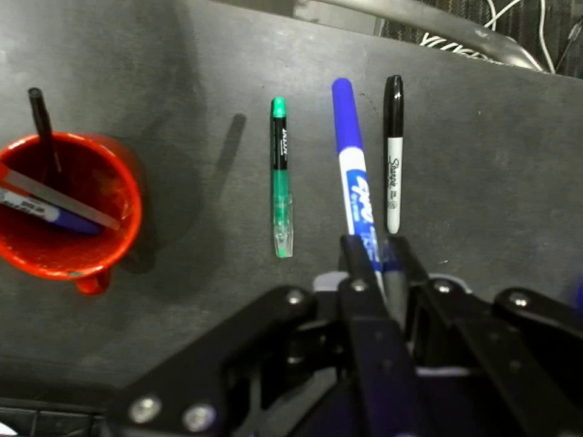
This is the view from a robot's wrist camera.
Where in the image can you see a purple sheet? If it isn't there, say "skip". skip
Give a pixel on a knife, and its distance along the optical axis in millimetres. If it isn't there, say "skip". skip
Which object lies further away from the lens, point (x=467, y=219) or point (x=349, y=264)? point (x=467, y=219)
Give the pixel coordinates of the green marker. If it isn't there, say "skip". (x=280, y=176)
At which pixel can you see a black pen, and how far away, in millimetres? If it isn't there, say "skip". (x=41, y=118), 233 mm
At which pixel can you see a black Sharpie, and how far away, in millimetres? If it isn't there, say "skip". (x=394, y=158), 376 mm
